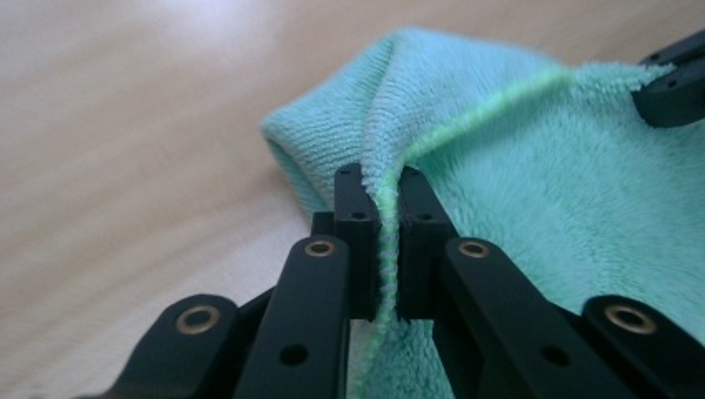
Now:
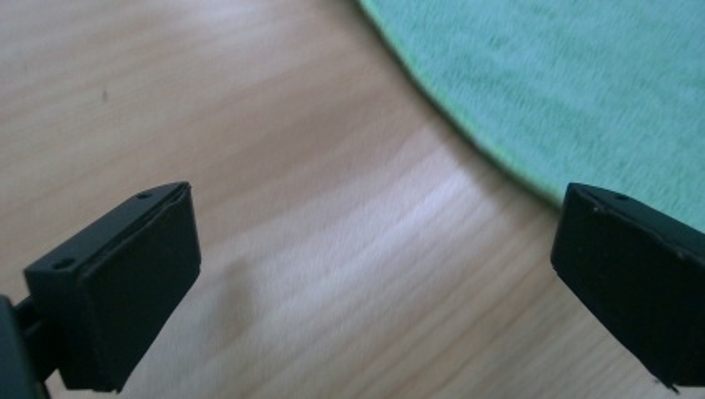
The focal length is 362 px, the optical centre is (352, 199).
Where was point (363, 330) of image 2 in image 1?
out of view
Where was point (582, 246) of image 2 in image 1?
on the gripper
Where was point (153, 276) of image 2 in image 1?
on the gripper
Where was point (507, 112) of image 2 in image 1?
hidden
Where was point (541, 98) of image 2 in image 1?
hidden
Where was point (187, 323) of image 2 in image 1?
out of view
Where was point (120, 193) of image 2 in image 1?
out of view
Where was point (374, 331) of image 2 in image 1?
out of view
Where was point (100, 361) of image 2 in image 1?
on the gripper
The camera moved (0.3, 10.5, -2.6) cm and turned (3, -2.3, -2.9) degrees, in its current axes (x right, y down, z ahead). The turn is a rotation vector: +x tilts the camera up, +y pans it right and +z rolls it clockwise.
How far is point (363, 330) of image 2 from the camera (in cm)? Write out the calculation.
In image 1: out of view, so can't triangulate
Depth by eye ≈ 10.8 cm
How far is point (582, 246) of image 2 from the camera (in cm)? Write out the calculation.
In image 1: it moves with the camera, so can't triangulate
Depth by eye ≈ 7.8 cm
